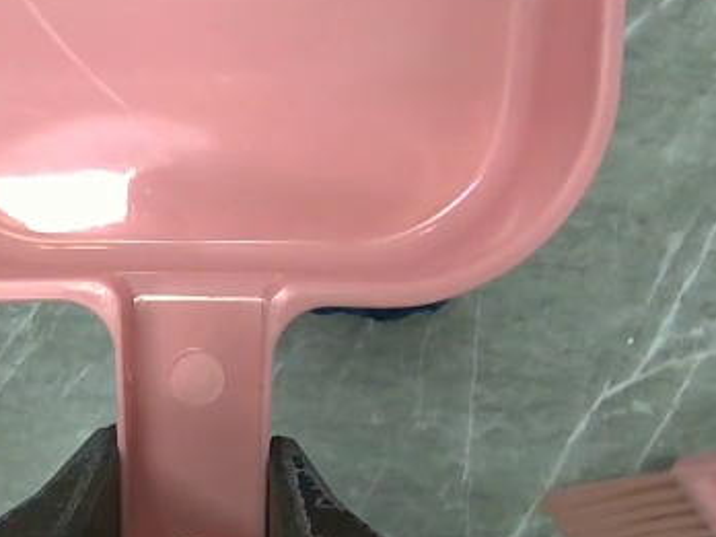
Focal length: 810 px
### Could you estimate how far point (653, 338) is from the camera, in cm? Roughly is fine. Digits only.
37

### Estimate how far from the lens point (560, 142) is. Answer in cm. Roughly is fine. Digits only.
15

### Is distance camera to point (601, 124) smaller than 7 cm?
No.

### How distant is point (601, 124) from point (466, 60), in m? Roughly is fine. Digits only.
0.03

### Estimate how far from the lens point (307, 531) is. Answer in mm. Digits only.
93

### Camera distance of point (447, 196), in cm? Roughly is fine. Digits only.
16

